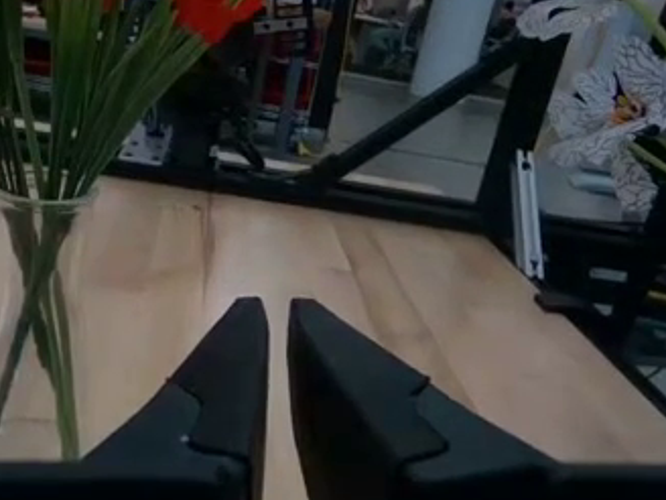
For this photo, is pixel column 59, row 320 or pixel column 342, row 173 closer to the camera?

pixel column 59, row 320

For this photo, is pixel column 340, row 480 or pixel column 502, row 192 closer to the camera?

pixel column 340, row 480

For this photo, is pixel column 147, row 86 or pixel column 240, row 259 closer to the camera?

pixel column 147, row 86

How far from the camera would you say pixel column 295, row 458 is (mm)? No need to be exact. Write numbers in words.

three hundred seventy-one millimetres

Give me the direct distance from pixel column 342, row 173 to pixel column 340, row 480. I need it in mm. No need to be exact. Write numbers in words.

seven hundred seventeen millimetres

